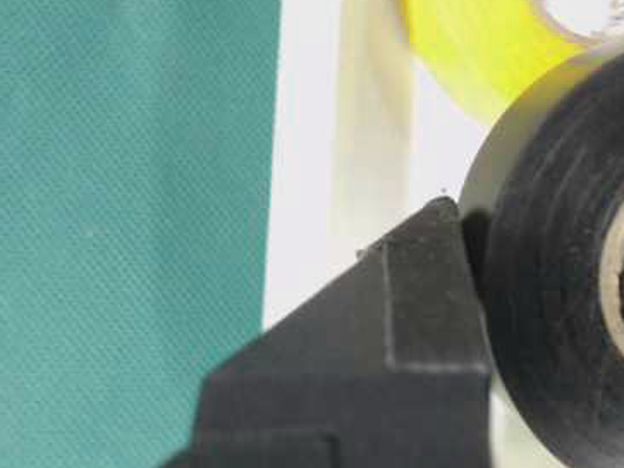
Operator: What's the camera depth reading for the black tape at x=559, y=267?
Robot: 0.154 m
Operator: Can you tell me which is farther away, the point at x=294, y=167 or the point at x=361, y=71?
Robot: The point at x=361, y=71
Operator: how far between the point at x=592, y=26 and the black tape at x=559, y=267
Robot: 0.100 m
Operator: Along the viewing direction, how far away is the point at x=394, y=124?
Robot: 0.240 m
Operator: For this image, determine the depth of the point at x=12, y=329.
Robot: 0.215 m
